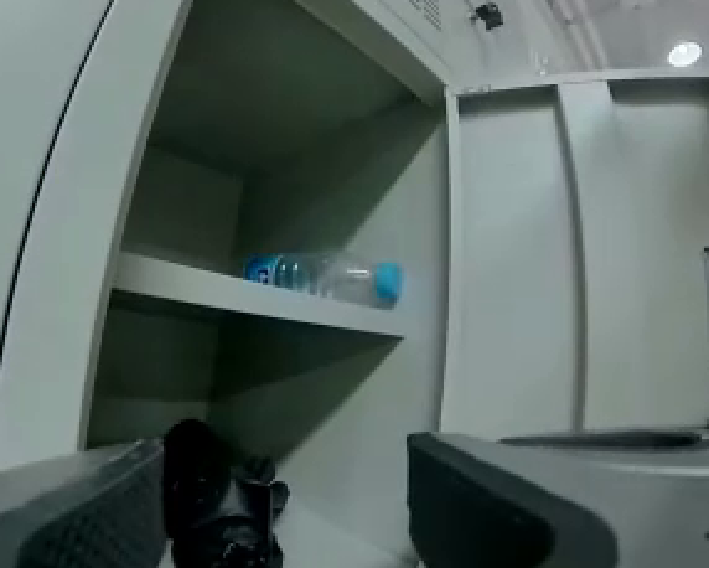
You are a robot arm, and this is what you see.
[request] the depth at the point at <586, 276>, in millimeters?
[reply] 265mm
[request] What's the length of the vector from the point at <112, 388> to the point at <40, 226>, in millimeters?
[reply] 447mm
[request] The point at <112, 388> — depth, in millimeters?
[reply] 444mm
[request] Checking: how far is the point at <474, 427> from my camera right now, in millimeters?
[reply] 285mm
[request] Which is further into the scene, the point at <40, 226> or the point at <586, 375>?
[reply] the point at <586, 375>
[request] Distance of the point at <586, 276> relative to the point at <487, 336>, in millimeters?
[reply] 86mm
